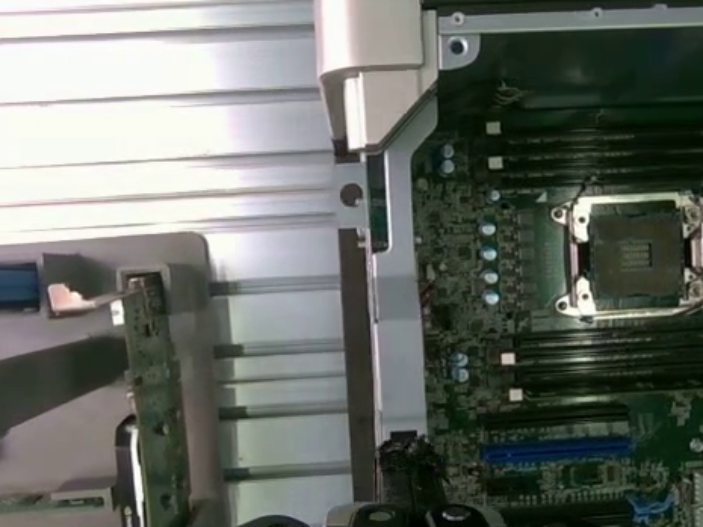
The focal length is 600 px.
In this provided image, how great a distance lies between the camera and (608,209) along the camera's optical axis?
1.163 ft

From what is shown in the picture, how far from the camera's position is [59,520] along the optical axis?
0.37 meters

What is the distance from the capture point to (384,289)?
8.67 inches

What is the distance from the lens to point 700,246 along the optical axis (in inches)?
13.67

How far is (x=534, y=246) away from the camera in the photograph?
357 millimetres

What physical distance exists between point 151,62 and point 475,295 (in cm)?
24.8

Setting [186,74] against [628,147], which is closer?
[628,147]

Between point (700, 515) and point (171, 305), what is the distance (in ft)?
1.12

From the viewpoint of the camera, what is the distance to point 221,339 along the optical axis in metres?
0.38

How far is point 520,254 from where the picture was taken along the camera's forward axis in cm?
35.6

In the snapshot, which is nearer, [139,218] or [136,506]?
[136,506]

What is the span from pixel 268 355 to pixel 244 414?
1.60 inches

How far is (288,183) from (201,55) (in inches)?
3.80

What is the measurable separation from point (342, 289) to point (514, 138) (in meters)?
0.14

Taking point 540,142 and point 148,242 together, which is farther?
point 148,242

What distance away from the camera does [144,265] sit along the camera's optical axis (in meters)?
0.38

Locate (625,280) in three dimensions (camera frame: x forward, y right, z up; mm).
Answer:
(354, 167, -10)

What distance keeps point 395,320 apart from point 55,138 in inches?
11.20

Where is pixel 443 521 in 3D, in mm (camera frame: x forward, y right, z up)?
(105, 17, -47)

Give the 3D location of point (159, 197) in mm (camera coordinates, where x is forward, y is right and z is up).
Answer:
(382, -120, 41)

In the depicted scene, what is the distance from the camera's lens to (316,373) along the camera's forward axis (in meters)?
0.38
